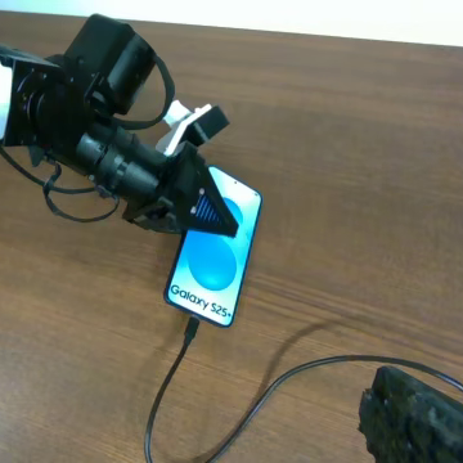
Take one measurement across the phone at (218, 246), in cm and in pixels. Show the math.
Physical size ≈ 7.1 cm
Opposite edges: (184, 235), (249, 256)
Size in pixels = √((249 − 184)² + (256 − 235)²) = 68 px
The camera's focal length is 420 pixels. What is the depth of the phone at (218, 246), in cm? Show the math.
Distance = focal length × physical size / size in pixels = 420 × 7.1 / 68 = 43.9 cm
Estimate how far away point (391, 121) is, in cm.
50.5
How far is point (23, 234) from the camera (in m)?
0.508
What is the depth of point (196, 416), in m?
0.375
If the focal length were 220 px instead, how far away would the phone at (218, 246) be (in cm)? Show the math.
Distance = focal length × physical size / size in pixels = 220 × 7.1 / 68 = 23.0 cm
